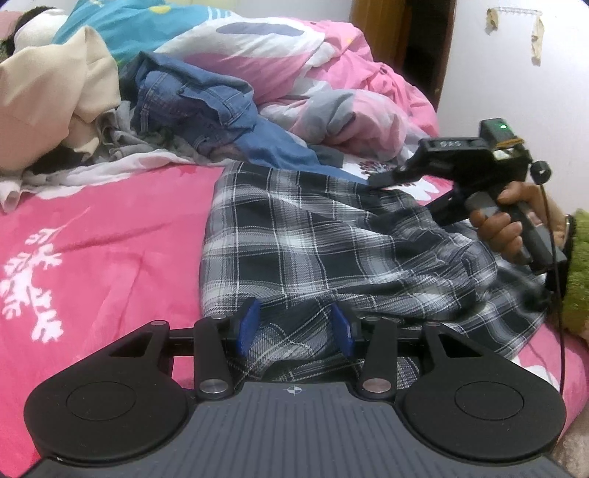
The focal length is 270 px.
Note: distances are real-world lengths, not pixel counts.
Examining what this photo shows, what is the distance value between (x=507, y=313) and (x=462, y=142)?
0.159 meters

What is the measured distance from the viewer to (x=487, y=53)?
1.199 meters

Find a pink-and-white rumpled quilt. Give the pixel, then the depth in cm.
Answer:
(331, 74), 65.1 cm

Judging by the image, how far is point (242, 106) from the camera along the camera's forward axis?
0.429m

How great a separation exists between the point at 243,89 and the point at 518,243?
49.9cm

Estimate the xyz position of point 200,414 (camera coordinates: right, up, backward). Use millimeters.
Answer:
(-21, -39, -51)

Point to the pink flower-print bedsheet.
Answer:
(103,235)

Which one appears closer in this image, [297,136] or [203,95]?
[203,95]

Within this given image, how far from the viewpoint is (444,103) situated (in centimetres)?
171.9

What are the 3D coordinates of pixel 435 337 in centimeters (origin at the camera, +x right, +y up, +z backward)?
(4.8, -3.2, -8.1)

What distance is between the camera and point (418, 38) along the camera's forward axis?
6.148 ft

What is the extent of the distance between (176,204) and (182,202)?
1.2 cm

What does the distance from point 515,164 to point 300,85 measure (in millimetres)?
523

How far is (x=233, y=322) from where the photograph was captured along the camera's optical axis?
10.5cm

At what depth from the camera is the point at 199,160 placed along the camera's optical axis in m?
0.429

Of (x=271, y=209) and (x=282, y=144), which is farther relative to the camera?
(x=282, y=144)

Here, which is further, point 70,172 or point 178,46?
point 178,46

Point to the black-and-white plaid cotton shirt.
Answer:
(331, 250)

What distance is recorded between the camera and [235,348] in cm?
9.4

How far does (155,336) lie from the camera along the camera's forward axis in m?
0.082
